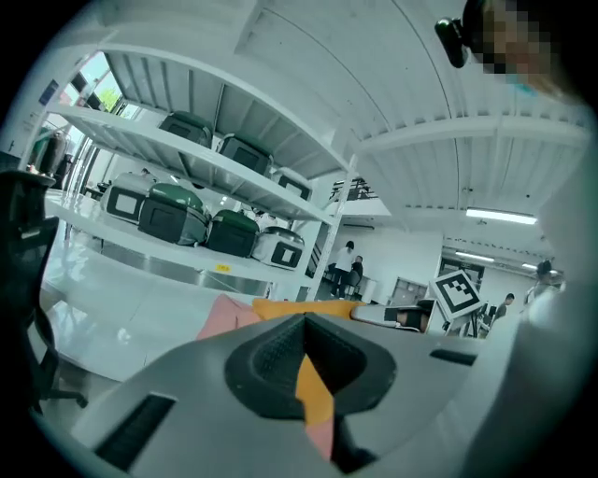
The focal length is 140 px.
Of the pair point column 352, row 140 and point column 334, row 118, the one farther out is point column 352, row 140.
The camera is separated from point column 351, row 210 by 3.98 m.
The distance between the lens and point column 407, row 302 is 3.08 m.
Between point column 429, row 194 and point column 268, row 213, the one that lies farther from the camera is point column 429, row 194.
